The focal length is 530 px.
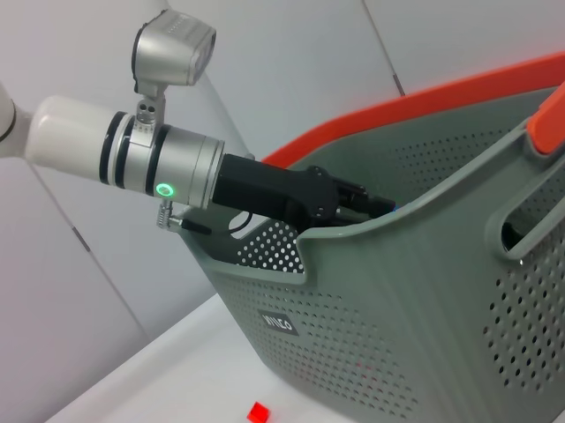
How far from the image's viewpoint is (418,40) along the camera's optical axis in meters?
0.490

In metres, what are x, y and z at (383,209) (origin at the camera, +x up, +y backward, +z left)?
(0.003, -0.478, -0.085)

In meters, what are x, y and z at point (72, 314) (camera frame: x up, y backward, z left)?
(-0.153, -0.810, 0.323)

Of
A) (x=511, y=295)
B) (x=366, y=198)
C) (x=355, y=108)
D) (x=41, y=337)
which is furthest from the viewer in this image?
(x=41, y=337)

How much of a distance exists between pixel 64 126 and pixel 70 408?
48.9 centimetres

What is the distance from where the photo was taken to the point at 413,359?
0.318 m

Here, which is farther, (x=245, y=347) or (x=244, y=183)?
(x=245, y=347)

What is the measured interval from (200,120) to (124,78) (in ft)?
0.421

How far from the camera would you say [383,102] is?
0.550 meters

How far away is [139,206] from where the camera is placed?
2.744ft

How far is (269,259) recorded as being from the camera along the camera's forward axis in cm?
59.9

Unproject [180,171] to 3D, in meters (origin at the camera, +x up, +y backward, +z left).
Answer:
(0.032, -0.413, 0.083)

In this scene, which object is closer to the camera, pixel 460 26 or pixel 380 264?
pixel 380 264

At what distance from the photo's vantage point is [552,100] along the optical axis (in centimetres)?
31.2

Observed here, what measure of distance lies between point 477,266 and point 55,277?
671mm

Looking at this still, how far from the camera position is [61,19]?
2.487 feet

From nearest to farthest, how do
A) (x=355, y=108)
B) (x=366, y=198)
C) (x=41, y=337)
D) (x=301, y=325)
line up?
(x=301, y=325) → (x=366, y=198) → (x=355, y=108) → (x=41, y=337)

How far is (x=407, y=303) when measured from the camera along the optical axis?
29.9 centimetres

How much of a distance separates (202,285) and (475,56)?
58.9 centimetres

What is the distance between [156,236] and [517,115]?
0.587 meters

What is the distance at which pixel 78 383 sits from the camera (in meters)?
0.815

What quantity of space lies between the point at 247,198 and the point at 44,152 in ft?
0.508

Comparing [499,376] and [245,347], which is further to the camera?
[245,347]
